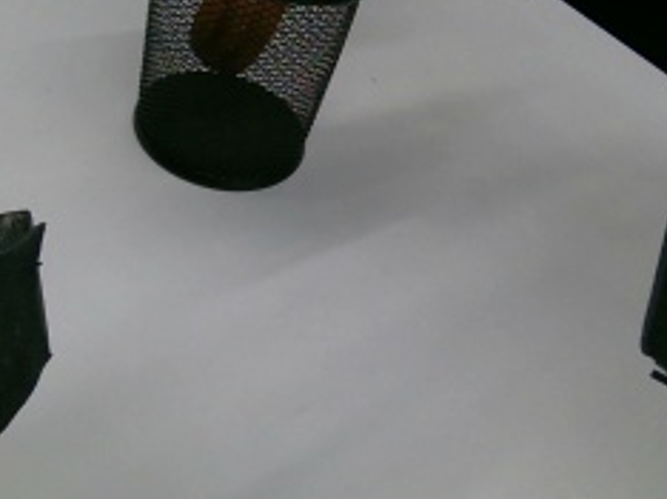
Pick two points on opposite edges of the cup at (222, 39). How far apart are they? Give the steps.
True size ≈ 7.7 cm
Edges: (146, 34), (342, 48)
Apparent size = √((342 − 146)² + (48 − 34)²) = 196 px
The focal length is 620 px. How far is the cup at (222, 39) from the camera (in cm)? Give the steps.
Distance = focal length × true size / apparent size = 620 × 7.7 / 196 = 24.4 cm
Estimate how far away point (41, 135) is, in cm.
26.7
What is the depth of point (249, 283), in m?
0.245
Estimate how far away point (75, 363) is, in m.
0.203
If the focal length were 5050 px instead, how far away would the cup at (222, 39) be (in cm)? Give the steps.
Distance = focal length × true size / apparent size = 5050 × 7.7 / 196 = 198.4 cm
